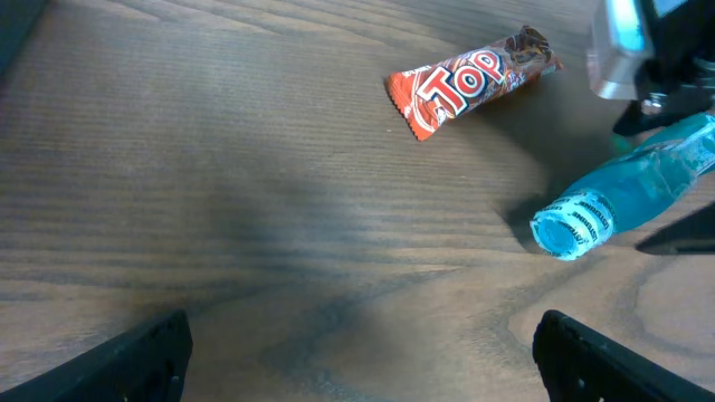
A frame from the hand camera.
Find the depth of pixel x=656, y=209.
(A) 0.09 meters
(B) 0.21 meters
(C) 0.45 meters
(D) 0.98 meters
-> B
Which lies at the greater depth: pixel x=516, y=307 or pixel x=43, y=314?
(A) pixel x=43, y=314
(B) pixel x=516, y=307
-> B
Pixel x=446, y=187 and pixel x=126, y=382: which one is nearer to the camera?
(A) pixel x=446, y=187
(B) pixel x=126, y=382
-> B
